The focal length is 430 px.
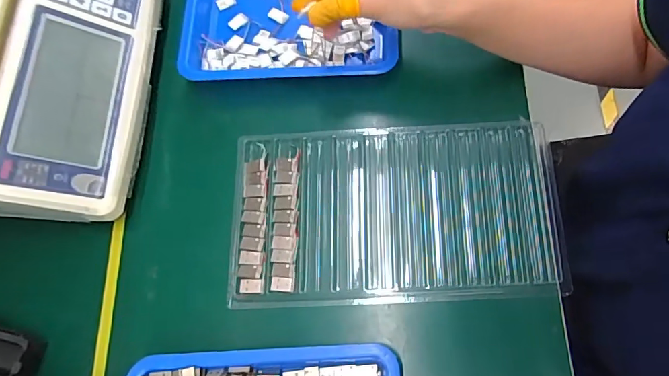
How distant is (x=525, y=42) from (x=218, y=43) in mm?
306

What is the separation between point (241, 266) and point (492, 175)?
243 millimetres

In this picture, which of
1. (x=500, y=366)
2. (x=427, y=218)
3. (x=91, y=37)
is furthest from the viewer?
(x=91, y=37)

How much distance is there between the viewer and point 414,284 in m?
0.365

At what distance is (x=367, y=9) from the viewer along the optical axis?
367 mm

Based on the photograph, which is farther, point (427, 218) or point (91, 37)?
point (91, 37)

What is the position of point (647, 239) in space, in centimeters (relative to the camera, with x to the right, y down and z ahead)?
(18.9, 3.1, 23.7)

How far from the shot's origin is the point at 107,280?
1.348 feet

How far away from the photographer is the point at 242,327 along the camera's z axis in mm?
385

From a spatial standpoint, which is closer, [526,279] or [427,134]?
[526,279]

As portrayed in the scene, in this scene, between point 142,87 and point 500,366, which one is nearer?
point 500,366

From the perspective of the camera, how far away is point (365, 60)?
1.484 ft

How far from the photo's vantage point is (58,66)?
431mm

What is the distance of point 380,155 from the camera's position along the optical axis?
0.413 m

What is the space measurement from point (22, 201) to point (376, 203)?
28.8cm

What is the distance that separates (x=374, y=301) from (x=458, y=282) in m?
0.075

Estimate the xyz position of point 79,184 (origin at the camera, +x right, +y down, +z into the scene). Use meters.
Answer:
(-0.215, -0.001, 0.405)

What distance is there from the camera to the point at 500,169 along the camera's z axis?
389 mm

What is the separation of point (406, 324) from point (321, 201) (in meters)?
0.137

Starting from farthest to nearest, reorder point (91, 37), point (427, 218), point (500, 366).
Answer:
point (91, 37) → point (427, 218) → point (500, 366)

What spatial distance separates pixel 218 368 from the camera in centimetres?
35.1

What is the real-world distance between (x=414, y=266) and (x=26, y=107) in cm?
35.4

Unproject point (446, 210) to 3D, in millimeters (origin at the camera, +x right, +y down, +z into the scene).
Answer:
(106, 22, 393)
